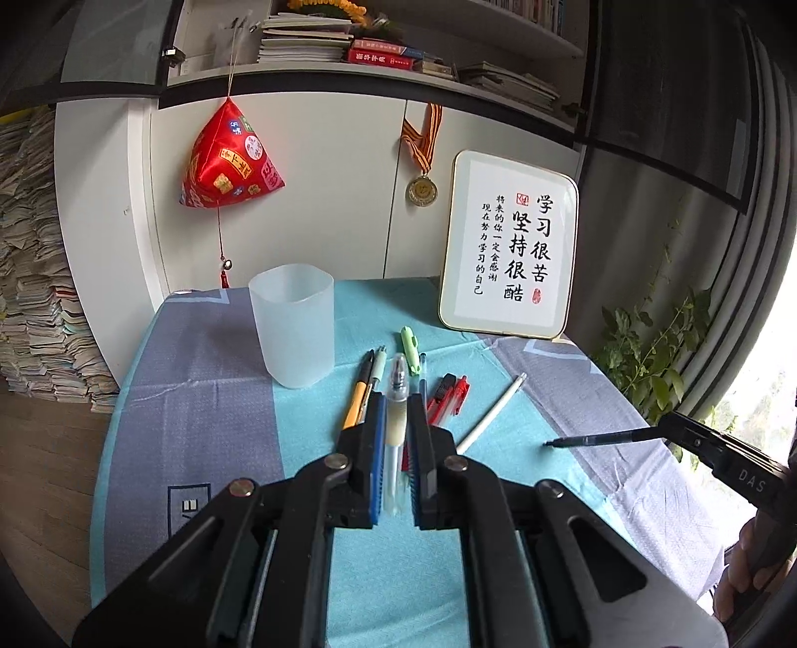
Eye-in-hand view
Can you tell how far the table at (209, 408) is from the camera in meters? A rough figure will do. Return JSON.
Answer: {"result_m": 0.24}
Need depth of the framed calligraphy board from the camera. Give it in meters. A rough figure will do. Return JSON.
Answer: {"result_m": 0.38}
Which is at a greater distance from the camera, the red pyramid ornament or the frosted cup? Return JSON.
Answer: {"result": "red pyramid ornament"}
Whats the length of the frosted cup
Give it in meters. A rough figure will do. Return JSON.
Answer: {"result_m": 0.12}
